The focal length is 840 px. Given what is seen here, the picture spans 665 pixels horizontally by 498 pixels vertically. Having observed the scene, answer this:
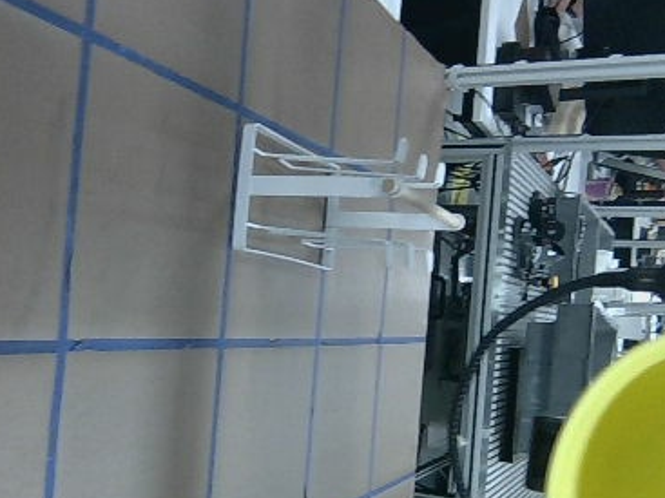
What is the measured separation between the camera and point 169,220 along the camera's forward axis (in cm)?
76.1

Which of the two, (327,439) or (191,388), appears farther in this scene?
(327,439)

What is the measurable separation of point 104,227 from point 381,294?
0.663 m

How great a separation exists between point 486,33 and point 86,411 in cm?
175.1

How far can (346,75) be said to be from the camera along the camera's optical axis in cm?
112.3

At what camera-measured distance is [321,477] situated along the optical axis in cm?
110.2

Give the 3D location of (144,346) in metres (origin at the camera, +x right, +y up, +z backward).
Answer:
(-0.166, -0.086, -0.733)

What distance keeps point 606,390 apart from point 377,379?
1.028m

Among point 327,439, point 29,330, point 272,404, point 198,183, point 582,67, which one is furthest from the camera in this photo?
point 582,67

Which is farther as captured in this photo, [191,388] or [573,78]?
[573,78]

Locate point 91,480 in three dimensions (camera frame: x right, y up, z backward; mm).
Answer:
(-197, -190, -671)

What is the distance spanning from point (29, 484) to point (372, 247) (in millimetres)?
708

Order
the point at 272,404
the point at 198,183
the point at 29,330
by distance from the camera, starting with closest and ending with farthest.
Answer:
the point at 29,330 < the point at 198,183 < the point at 272,404

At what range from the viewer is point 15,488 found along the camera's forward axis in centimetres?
59.4

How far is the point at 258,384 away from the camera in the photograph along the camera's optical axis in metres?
0.932

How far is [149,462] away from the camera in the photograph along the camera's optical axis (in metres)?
0.746

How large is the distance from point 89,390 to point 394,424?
0.779 m

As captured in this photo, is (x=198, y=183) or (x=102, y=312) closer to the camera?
(x=102, y=312)

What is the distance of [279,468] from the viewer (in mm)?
989

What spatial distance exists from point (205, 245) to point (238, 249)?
58 mm

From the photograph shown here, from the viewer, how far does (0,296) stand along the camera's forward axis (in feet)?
1.896

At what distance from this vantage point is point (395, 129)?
1304 mm

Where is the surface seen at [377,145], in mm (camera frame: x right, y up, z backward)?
(65, 150, -1241)
